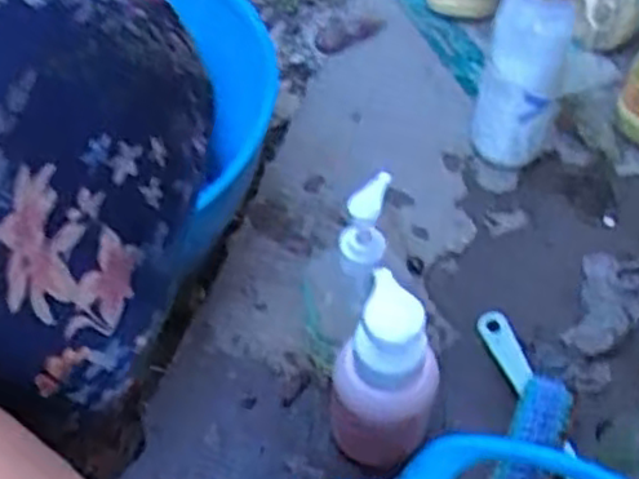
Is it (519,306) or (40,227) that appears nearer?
(40,227)

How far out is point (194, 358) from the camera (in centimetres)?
65.8

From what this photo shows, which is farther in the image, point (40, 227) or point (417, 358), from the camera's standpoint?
point (417, 358)

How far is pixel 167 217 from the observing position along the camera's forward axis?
329 mm

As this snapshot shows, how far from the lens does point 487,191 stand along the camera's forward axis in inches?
30.11

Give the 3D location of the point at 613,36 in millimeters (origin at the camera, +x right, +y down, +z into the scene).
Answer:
(307, -211, 879)

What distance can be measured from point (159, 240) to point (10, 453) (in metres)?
0.09

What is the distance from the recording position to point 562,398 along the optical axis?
592 mm

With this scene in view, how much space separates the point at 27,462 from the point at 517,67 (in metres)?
0.51

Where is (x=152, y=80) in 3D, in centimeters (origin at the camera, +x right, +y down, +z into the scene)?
(-5.8, -5.5, 31.4)

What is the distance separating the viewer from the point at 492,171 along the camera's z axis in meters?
0.77

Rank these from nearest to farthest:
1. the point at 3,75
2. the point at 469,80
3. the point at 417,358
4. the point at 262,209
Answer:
1. the point at 3,75
2. the point at 417,358
3. the point at 262,209
4. the point at 469,80

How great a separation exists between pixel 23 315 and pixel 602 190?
0.59 metres

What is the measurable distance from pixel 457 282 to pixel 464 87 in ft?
0.73

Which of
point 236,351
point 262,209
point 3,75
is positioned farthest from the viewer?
point 262,209

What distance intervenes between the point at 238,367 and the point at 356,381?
0.474 ft

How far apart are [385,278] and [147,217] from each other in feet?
0.69

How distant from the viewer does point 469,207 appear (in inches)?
29.52

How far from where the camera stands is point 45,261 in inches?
11.91

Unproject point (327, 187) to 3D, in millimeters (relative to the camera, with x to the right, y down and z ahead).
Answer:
(8, -44, 755)

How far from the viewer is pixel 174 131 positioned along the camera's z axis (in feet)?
1.05

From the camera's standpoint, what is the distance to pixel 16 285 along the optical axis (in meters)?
0.30
